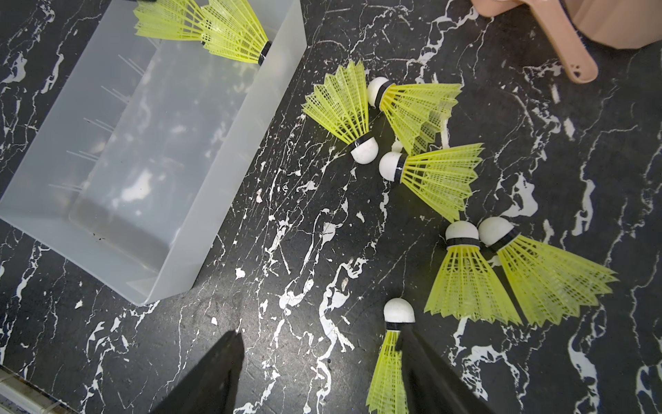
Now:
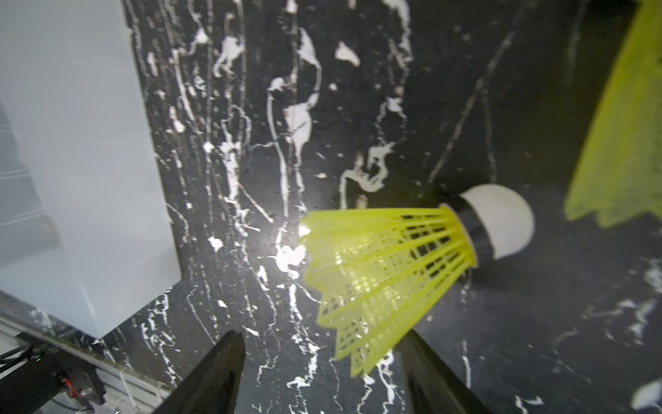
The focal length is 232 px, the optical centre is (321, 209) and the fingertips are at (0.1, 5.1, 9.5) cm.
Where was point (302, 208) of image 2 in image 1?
[312, 272]
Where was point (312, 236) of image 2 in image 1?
[311, 291]
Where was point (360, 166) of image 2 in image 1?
[350, 264]
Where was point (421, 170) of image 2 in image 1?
[376, 276]
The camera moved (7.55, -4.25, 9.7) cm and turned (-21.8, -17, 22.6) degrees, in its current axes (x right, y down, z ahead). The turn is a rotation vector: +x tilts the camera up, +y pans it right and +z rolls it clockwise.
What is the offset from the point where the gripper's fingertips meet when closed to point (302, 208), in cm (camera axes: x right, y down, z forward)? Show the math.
In image 1: (312, 272)
Lens distortion: small
Without the rotation = (312, 272) rotated by (21.8, 17, -22.6) degrees = (389, 169)
Shift in x = 389 - 302 = 87 px
Pixels from centre = 389 - 321 = 68 px
Depth = (focal length * move right - pixels from centre * move ahead) / shift = (232 * 7.55 - 68 * 9.7) / 87 = (1751.6 - 659.6) / 87 = 1092 / 87 = 12.6 cm
Right of the camera = (x - centre x) * depth / focal length = (302 - 321) * 12.6 / 232 = -1.0 cm
Down from the camera = (y - centre y) * depth / focal length = (208 - 209) * 12.6 / 232 = -0.1 cm
Offset = (right, down, depth) - fingertips = (-1.0, -0.1, 12.6) - (0.1, 5.1, 9.5) = (-1.1, -5.2, 3.1) cm
Between the fingers? no
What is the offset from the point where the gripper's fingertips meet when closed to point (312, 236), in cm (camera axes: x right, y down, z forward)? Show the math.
In image 1: (311, 291)
Lens distortion: small
Without the rotation = (311, 291) rotated by (21.8, 17, -22.6) degrees = (394, 187)
Shift in x = 394 - 312 = 82 px
Pixels from centre = 394 - 321 = 73 px
Depth = (focal length * move right - pixels from centre * move ahead) / shift = (232 * 7.55 - 73 * 9.7) / 82 = (1751.6 - 708.1) / 82 = 1043.5 / 82 = 12.7 cm
Right of the camera = (x - centre x) * depth / focal length = (312 - 321) * 12.7 / 232 = -0.5 cm
Down from the camera = (y - centre y) * depth / focal length = (236 - 209) * 12.7 / 232 = 1.5 cm
Offset = (right, down, depth) - fingertips = (-0.5, 1.5, 12.7) - (0.1, 5.1, 9.5) = (-0.6, -3.6, 3.2) cm
Between the fingers? no
